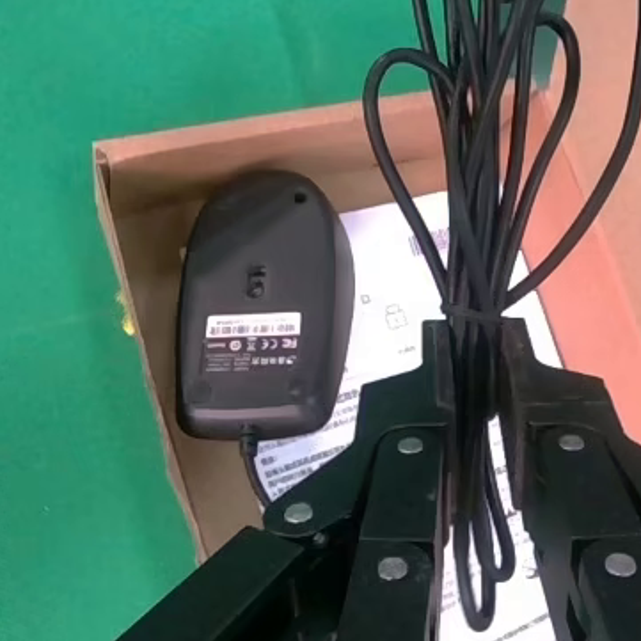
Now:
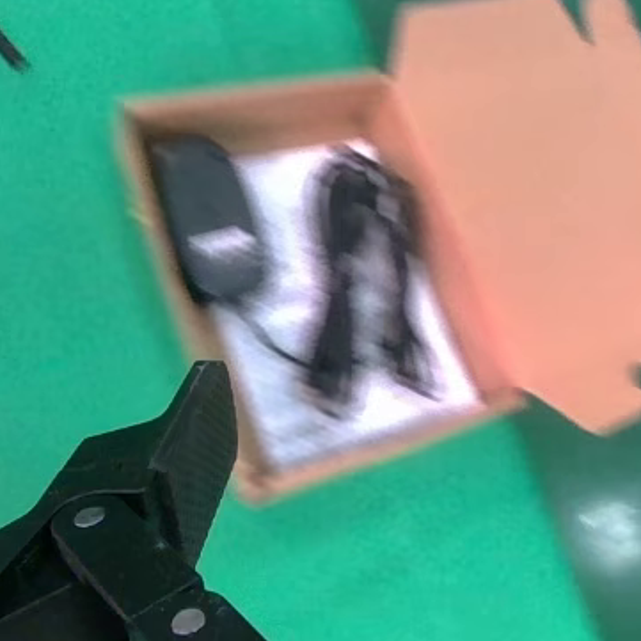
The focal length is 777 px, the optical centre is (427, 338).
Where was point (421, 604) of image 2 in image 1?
out of view
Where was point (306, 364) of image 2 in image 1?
hidden
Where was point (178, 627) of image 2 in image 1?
on the gripper
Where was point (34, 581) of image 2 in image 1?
on the gripper
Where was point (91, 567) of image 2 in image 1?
on the gripper
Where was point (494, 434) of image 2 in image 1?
out of view
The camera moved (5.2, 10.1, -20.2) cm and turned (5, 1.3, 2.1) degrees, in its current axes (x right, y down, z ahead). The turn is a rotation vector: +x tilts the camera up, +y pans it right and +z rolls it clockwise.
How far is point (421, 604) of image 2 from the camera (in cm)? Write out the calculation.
In image 1: out of view, so can't triangulate
Estimated depth ≈ 49.9 cm
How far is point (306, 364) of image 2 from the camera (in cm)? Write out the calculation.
In image 1: hidden, so can't triangulate
Estimated depth ≈ 52.6 cm
